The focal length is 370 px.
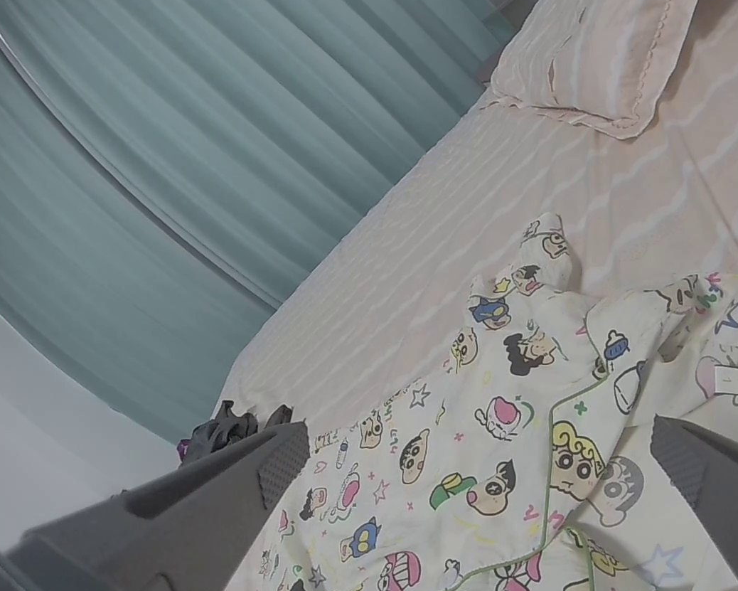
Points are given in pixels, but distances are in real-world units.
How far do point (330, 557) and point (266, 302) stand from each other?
1616mm

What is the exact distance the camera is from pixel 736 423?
0.391 feet

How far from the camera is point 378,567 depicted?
0.923ft

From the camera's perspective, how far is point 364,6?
1193 millimetres

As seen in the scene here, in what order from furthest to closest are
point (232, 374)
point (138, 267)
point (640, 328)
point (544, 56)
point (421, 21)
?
point (138, 267) > point (232, 374) > point (421, 21) > point (544, 56) > point (640, 328)

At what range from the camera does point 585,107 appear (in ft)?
1.298

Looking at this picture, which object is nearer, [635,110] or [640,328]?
[640,328]

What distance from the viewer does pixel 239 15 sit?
1.223 metres

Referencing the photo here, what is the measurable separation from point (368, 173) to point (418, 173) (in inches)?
20.76

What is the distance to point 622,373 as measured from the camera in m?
0.175

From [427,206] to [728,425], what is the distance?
70.2 centimetres

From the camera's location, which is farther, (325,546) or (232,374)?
(232,374)

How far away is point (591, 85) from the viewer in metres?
0.363

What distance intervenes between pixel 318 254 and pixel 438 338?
1.379 meters

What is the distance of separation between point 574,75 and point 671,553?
0.528 meters

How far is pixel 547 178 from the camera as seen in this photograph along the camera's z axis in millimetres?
419

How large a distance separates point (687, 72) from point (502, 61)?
1.828ft

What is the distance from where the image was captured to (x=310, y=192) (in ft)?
5.211

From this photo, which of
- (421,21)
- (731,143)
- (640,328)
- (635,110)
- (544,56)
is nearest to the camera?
(640,328)

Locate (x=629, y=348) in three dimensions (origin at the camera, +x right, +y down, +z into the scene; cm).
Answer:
(14.5, 3.4, 17.4)

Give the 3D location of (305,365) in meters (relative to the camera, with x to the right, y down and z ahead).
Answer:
(-0.137, 0.148, 0.804)

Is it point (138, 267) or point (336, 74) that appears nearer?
point (336, 74)

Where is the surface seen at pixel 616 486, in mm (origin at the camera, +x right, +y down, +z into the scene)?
(130, 113, 165)
